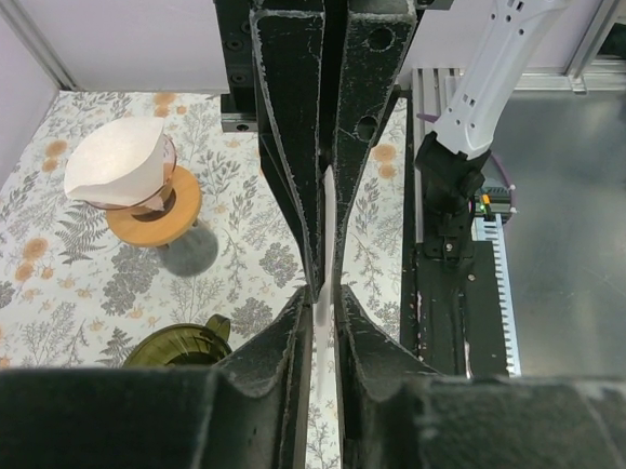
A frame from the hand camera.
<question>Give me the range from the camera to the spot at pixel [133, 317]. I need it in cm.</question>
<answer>Roughly 61.9 centimeters.</answer>
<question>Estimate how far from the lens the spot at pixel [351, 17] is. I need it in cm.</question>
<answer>Roughly 12.3 centimeters.</answer>
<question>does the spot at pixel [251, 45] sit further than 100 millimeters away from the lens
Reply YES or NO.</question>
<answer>YES.</answer>
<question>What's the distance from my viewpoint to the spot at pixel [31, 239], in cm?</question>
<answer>Roughly 70.6 centimeters.</answer>
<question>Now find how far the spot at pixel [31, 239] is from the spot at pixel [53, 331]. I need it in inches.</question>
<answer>Roughly 7.1 inches.</answer>
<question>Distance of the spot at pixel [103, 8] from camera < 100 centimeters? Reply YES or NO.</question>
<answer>YES.</answer>
